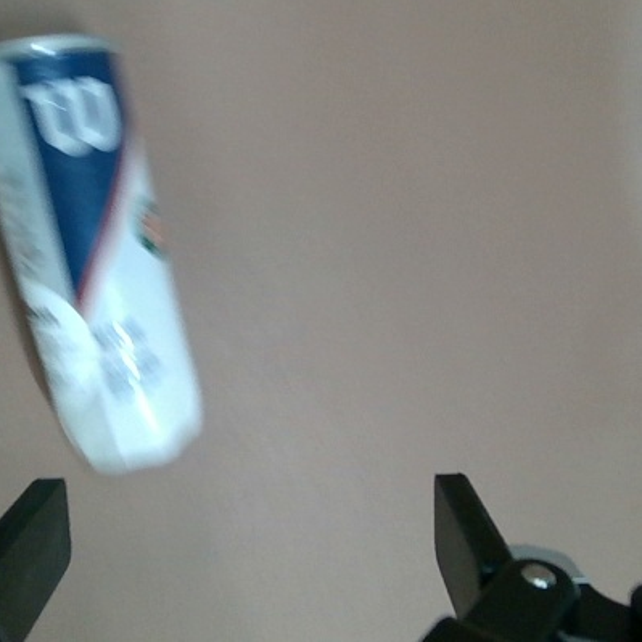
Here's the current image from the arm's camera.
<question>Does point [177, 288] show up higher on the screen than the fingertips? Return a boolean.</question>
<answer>true</answer>
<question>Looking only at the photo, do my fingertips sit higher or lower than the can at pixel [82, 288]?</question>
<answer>lower</answer>
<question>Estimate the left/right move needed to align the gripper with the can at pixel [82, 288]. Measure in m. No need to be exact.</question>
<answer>0.09 m to the left</answer>
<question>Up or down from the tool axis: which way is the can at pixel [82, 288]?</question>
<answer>up</answer>
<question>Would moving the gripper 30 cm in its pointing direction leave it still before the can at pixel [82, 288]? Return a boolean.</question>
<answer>false</answer>
